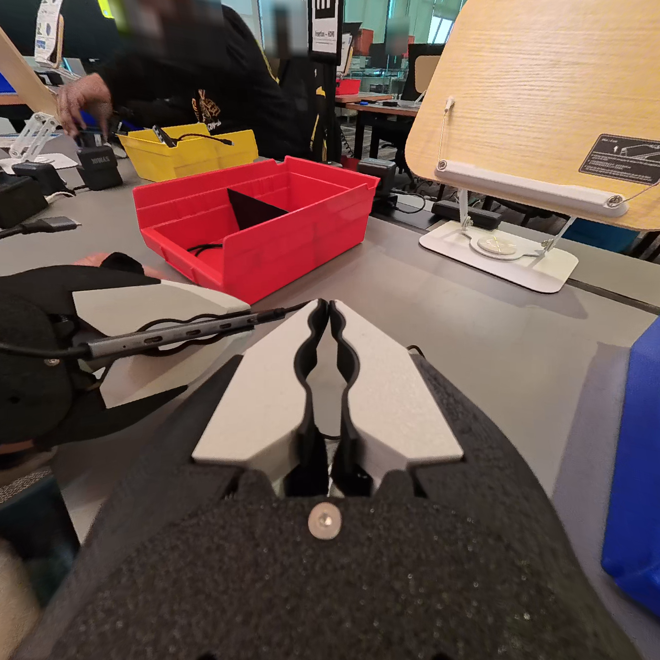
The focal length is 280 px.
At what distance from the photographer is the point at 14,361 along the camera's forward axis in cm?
13.2

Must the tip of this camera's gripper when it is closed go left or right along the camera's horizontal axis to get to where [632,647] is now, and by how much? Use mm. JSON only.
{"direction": "right", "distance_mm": 45}

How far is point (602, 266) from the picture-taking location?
45.4 cm

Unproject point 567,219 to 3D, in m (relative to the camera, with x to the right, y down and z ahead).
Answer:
(1.350, -0.630, 1.575)

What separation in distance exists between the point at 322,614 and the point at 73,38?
4.042 m

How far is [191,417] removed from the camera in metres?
0.073

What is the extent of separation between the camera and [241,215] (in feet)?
1.550

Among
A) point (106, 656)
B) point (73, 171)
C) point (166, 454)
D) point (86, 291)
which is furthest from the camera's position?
point (73, 171)

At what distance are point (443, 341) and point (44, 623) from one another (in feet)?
1.086

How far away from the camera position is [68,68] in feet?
8.783

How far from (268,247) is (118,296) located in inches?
7.62

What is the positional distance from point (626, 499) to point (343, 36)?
13.165ft

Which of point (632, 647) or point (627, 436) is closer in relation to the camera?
point (632, 647)

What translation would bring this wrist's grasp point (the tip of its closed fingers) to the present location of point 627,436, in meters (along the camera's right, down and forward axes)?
(0.243, 0.101, 0.073)

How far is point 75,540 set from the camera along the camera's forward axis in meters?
0.236

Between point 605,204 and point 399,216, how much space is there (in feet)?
1.142

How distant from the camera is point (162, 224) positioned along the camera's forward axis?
15.96 inches

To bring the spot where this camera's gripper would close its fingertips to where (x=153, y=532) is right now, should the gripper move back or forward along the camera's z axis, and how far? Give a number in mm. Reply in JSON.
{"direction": "back", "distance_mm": 101}

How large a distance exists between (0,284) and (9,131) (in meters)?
4.111

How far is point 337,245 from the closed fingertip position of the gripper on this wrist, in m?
0.306

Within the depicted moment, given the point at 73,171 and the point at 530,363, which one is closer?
the point at 530,363

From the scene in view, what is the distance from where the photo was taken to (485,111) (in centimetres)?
36.0

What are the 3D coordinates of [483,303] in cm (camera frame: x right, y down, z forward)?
(20.7, -3.6, 37.5)

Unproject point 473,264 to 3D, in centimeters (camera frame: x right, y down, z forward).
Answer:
(22.9, -10.4, 44.2)

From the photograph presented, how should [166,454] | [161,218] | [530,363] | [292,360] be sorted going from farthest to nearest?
[161,218], [530,363], [292,360], [166,454]

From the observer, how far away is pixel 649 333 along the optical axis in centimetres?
28.6
